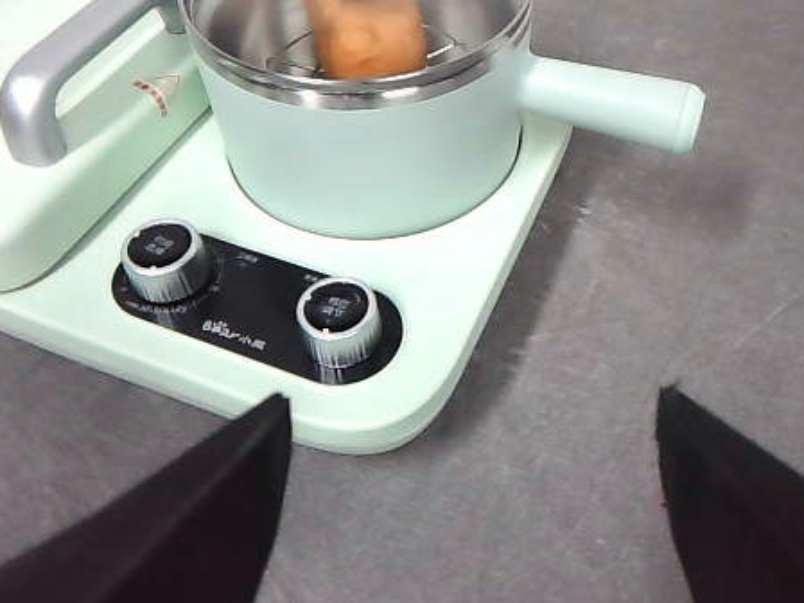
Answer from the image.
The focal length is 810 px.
The small steamer at 370,146 sits 227 mm from the gripper's fingertips.
In the eye-in-hand camera, the up/down gap between the gripper's aim and the orange-brown potato at 365,22 is 25 mm up.
The arm's lateral step to align the jaws with the orange-brown potato at 365,22 is 48 mm left.
Counting only the direction the gripper points, the orange-brown potato at 365,22 is ahead of the jaw tips by 266 mm.
